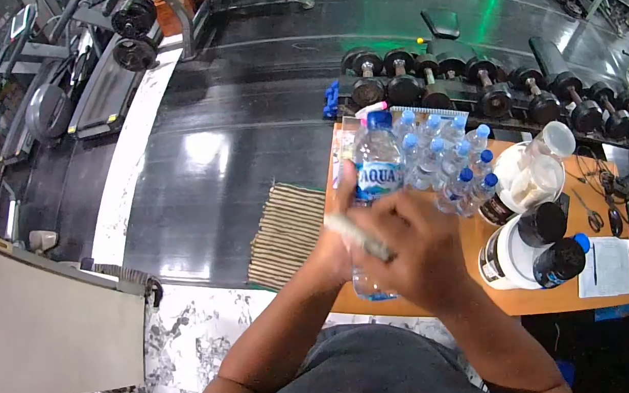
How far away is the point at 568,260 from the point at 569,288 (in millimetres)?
388

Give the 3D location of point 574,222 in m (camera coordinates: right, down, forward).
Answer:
(0.921, 0.083, 0.846)

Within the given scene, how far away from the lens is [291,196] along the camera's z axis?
6.181 feet

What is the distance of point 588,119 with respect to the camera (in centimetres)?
87.2

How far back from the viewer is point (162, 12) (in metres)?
2.330

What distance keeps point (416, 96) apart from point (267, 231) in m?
1.187

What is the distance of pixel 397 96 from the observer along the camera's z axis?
0.942 m

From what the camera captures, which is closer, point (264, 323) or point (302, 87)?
point (264, 323)

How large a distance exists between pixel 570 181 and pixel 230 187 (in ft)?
6.122

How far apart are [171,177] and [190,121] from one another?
0.462 metres

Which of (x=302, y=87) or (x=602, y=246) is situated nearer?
(x=602, y=246)

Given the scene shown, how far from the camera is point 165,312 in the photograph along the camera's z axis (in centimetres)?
168.5

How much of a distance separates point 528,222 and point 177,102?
100.90 inches

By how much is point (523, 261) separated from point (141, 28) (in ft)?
9.648

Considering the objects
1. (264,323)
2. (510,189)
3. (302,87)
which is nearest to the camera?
(264,323)

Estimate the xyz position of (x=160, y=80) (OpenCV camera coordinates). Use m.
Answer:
(-1.448, -1.058, 2.515)

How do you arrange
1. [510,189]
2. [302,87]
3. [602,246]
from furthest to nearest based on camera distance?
1. [302,87]
2. [602,246]
3. [510,189]

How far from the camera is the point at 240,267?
5.764 ft

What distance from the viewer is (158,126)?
227.0 centimetres

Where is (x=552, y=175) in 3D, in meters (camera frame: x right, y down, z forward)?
(0.624, -0.067, 0.663)

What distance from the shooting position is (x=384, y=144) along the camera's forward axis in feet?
1.177

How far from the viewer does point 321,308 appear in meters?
0.389
